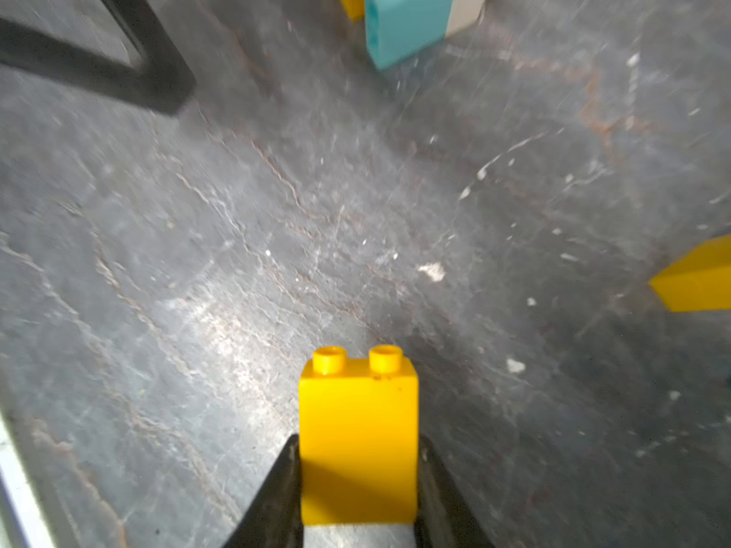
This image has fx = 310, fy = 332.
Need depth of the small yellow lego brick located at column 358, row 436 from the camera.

Somewhere near 81 millimetres.

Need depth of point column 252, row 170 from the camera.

Somewhere near 151 millimetres.

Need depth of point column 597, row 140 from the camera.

Somewhere near 146 millimetres.

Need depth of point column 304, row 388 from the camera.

Somewhere near 81 millimetres.

